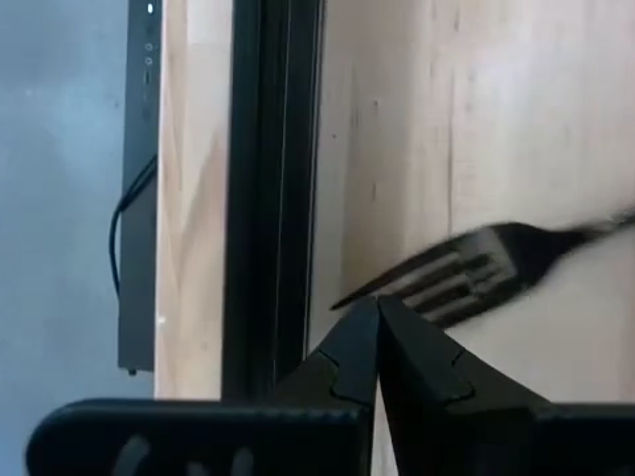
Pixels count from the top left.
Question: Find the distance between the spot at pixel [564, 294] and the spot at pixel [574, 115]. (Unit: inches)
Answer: About 2.0 inches.

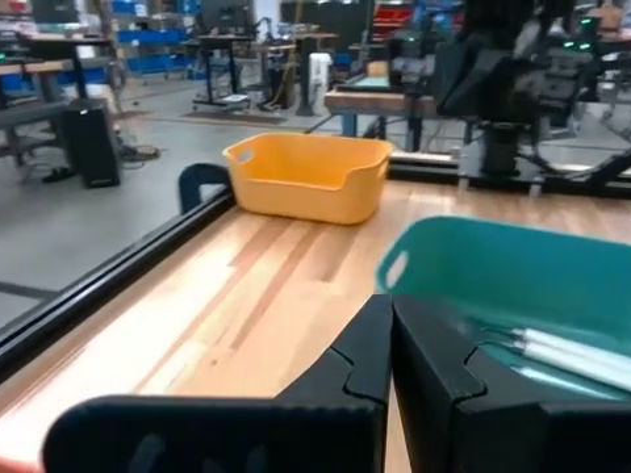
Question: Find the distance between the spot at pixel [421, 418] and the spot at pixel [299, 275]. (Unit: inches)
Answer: About 14.2 inches.

